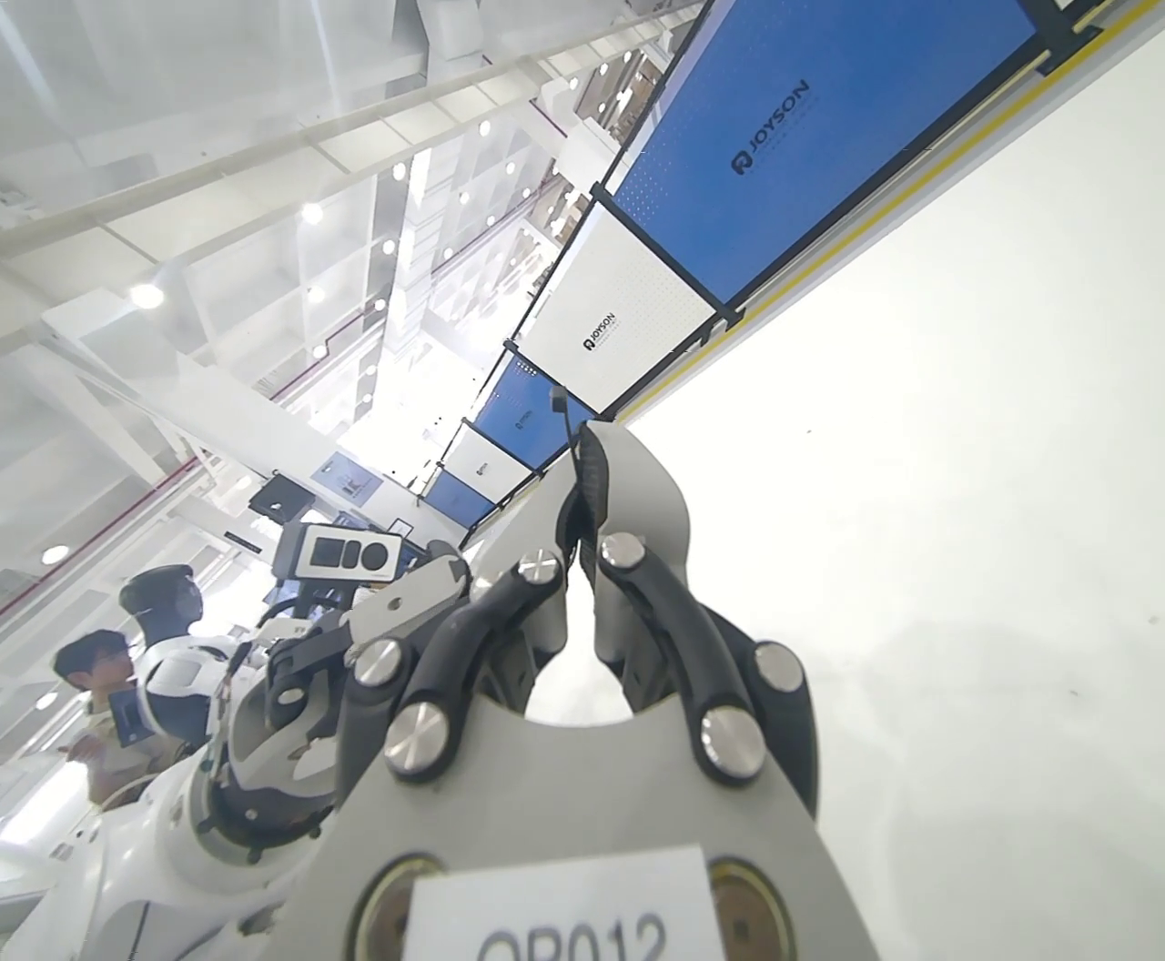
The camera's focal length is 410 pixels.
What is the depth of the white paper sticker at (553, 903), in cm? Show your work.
Real size: about 3.4 cm
Edge pixels: (410, 903), (713, 903)
Apparent size = 713 - 410 = 303 px
Distance from the camera = focal length * real size / apparent size = 410 * 3.4 / 303 = 4.6 cm
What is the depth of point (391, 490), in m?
3.691
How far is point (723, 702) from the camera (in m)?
0.063
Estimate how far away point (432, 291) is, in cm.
527.8
